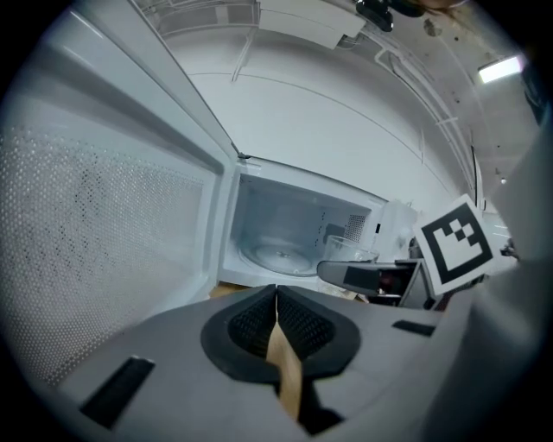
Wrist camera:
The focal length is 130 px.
1. Is the surface at (327, 225) located more distant from the camera compared to the turntable at (274, 256)?
(1) No
(2) Yes
(2)
2. Is the surface at (256, 103) located more distant from the camera compared to the surface at (371, 266)?
(1) No
(2) Yes
(2)
3. Is the surface at (358, 216) located more distant from the camera compared to the surface at (234, 179)?
(1) No
(2) Yes
(2)
